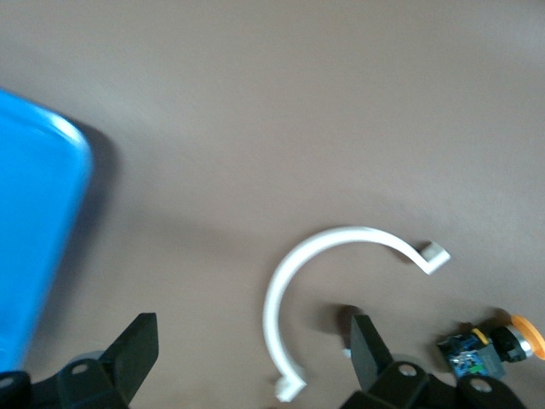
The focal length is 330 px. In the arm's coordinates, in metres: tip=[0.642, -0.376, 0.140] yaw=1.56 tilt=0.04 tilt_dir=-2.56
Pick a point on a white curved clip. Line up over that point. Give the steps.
White curved clip: at (281, 289)
Where the gripper would land: (267, 267)
Offset right in the image ≈ 0.013 m
Offset up in the image ≈ -0.014 m
Image right, in the arm's axes = (cos(yaw), sin(yaw)) = (cos(1.56), sin(1.56)) = (0.011, 1.000)
Image up, in the arm's axes = (-sin(yaw), cos(yaw)) = (-1.000, 0.011)
Move = offset right × image right + offset up × image up = 0.013 × (0.011, 1.000) + (-0.014) × (-1.000, 0.011) = (0.014, 0.013) m
Goal = tip + move = (0.642, -0.376) + (0.014, 0.013) = (0.656, -0.363) m
Distance to move = √(0.014² + 0.013²) = 0.019 m
Lined up already (within 0.02 m)? 0.019 < 0.02, so yes
